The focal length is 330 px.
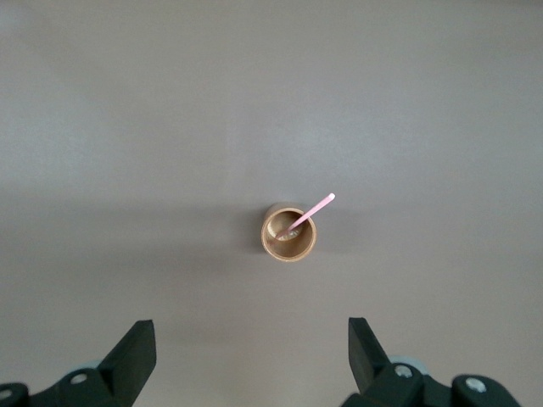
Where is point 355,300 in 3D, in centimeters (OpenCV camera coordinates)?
(15.8, 18.4, 63.0)

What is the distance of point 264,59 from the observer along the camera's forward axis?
1.903 feet

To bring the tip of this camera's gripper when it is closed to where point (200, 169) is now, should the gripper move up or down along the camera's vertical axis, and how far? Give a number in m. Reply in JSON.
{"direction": "up", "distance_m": 0.125}

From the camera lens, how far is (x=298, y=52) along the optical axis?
22.78 inches

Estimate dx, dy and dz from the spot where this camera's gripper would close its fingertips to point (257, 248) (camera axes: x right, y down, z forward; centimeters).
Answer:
(-2.0, 2.1, 45.4)

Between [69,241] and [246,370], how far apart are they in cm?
42.1

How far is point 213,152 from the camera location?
1.961 ft

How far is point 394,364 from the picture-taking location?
0.357 ft

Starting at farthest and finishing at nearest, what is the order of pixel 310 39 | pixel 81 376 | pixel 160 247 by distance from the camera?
pixel 160 247
pixel 310 39
pixel 81 376

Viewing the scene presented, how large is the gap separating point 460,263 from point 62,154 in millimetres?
771

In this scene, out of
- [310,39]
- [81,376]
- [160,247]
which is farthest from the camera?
[160,247]

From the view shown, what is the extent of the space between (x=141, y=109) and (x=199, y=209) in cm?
20.8

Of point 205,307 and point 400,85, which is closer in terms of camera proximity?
point 400,85

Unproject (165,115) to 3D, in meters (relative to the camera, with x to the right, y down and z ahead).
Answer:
(-0.196, -0.161, 0.590)

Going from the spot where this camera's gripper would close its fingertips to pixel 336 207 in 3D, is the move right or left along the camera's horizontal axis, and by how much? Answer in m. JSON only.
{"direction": "right", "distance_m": 0.127}

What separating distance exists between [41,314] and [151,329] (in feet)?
2.08

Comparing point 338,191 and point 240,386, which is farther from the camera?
point 240,386

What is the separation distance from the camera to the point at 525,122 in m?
0.59

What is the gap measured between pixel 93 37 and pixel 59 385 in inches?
25.19

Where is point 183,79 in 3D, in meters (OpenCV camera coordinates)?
(-0.160, -0.224, 0.583)

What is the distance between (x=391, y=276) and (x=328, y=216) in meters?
0.17

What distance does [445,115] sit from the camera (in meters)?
0.59

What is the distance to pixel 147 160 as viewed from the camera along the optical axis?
1.963 feet

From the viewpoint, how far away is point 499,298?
0.63 m

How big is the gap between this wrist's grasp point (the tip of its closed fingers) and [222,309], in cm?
49.6

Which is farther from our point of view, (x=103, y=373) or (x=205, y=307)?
(x=205, y=307)

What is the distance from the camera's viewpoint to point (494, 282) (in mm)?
626
